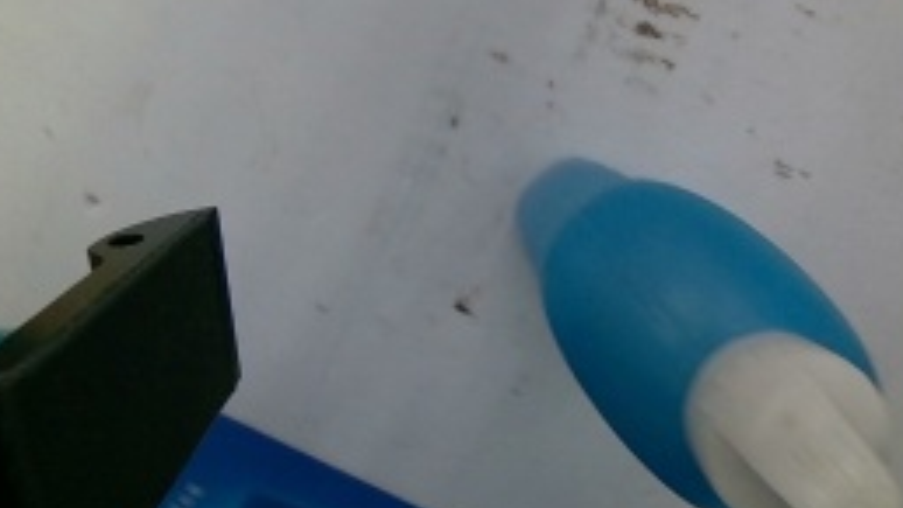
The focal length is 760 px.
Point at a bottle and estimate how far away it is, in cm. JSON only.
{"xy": [715, 352], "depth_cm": 14.0}
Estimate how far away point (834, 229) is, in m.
0.32
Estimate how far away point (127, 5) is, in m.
0.30
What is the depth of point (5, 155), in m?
0.30
